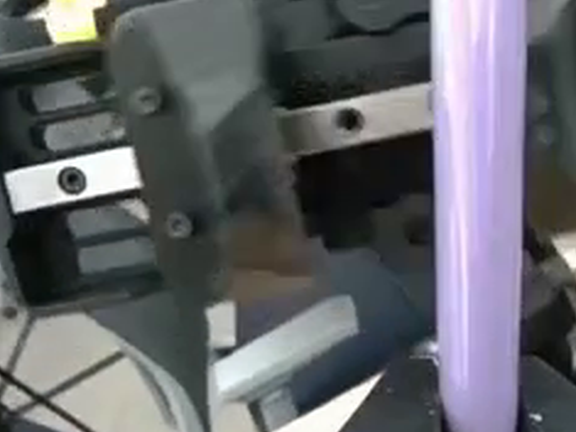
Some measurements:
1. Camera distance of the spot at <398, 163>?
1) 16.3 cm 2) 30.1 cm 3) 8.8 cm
1) 16.3 cm
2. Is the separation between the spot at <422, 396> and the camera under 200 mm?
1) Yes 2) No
1) Yes
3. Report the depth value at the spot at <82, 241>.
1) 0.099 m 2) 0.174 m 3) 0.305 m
2) 0.174 m
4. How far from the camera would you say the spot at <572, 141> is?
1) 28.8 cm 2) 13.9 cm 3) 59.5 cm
2) 13.9 cm
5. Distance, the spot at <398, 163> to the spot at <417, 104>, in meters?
0.014 m
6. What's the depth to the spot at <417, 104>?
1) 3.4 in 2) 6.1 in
2) 6.1 in
